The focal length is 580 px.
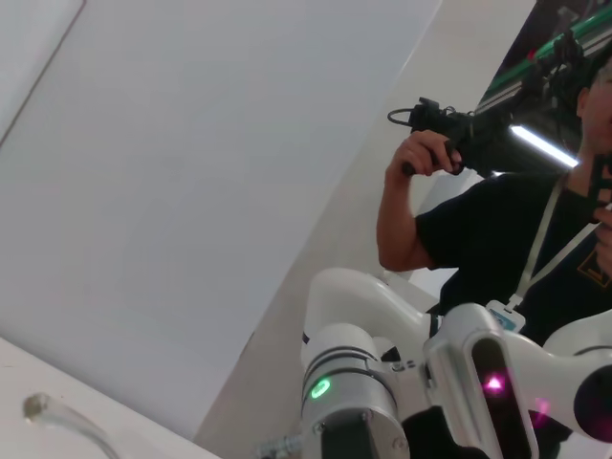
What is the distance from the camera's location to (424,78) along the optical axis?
1570 mm

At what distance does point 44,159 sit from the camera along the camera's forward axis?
703 mm

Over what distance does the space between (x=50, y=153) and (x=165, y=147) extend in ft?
0.446

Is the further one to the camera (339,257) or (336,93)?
(339,257)

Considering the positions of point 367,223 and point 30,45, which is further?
point 367,223

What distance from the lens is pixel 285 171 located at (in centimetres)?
72.5

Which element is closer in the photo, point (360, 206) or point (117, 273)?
point (117, 273)

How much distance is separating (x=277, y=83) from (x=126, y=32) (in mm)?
189

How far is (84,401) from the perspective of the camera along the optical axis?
672 millimetres

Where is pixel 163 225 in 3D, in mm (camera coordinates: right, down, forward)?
(-168, -9, 719)

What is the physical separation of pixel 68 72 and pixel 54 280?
0.252 metres

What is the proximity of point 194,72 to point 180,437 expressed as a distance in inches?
17.62

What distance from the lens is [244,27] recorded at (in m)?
0.714

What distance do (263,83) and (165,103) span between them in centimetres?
12.1

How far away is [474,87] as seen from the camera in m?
1.581

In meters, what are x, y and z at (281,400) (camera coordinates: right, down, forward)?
(-0.047, 0.441, 1.531)

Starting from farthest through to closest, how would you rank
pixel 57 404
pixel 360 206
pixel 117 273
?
pixel 360 206
pixel 117 273
pixel 57 404

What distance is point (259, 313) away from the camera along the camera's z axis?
73.3 cm

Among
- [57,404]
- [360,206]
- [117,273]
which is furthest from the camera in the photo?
[360,206]

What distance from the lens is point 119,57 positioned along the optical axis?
70.4cm

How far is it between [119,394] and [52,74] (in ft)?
1.305

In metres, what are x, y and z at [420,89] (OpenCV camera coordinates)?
(0.323, -0.384, 1.570)

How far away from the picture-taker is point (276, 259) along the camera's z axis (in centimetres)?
73.0
